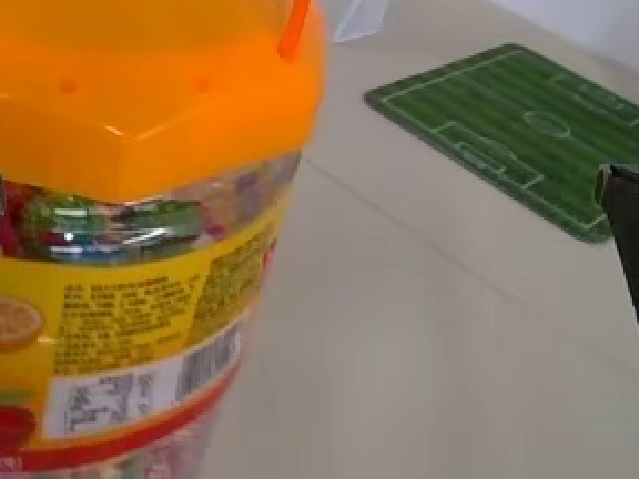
What's the depth of the spot at (205, 78) in this frame? Give it in mm. Answer in JSON.
Answer:
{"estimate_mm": 189}
What's the depth of the spot at (18, 398) in this frame? Give it in mm. Answer in JSON.
Answer:
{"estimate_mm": 219}
What's the depth of the spot at (67, 207) in this frame? Give it in mm. Answer in JSON.
Answer:
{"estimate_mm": 189}
What's the depth of the spot at (34, 100) in this frame? Give it in mm. Answer in JSON.
Answer:
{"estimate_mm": 173}
What's the depth of the spot at (205, 256) in this frame? Give it in mm. Answer in JSON.
Answer:
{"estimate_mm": 212}
What's the depth of the spot at (498, 76) in this frame? Give it in mm. Answer in JSON.
Answer:
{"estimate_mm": 693}
Report the depth value at the spot at (216, 340). Give it in mm. Answer in JSON.
Answer:
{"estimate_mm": 241}
